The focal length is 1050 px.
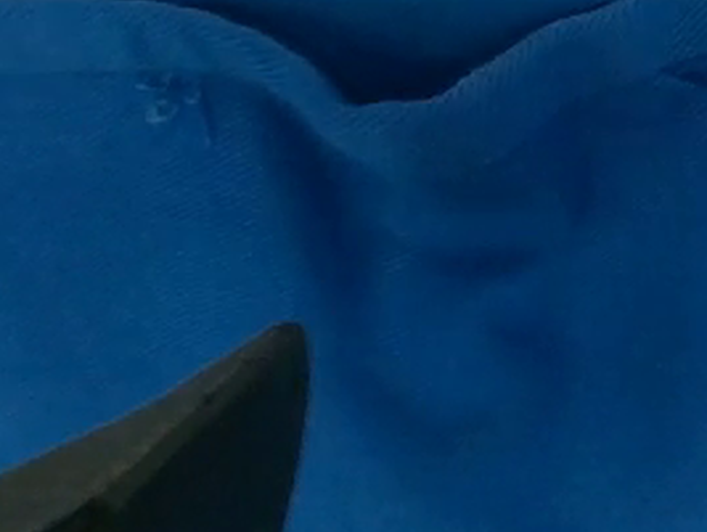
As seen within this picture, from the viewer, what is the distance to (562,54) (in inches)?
7.28

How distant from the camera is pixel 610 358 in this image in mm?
215

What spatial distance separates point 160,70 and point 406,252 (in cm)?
5.6

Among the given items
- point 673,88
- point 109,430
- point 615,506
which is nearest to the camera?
point 109,430

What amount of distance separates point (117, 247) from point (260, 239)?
0.027 m

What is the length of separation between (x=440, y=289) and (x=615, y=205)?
0.039 m

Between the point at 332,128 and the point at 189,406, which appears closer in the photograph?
the point at 189,406

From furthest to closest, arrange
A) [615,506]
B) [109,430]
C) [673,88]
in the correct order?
1. [615,506]
2. [673,88]
3. [109,430]

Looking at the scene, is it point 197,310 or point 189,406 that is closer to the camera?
point 189,406

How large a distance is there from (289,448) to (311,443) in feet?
0.271

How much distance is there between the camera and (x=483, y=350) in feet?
0.709

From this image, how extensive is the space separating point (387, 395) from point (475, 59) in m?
0.074

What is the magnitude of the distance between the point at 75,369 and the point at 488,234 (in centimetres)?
8.6

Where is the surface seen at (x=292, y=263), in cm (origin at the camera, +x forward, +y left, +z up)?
(20.7, 1.1, 0.1)

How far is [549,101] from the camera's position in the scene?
0.623 ft

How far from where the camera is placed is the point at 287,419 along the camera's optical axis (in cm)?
14.5

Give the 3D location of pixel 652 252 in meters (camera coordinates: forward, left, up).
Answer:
(0.203, -0.060, 0.002)

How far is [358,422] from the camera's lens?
0.739 feet

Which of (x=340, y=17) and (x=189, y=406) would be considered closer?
(x=189, y=406)

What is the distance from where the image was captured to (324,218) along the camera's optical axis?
8.02 inches

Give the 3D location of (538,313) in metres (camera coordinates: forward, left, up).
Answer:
(0.211, -0.038, -0.010)

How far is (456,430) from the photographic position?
0.739ft

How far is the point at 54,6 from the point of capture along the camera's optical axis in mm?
189
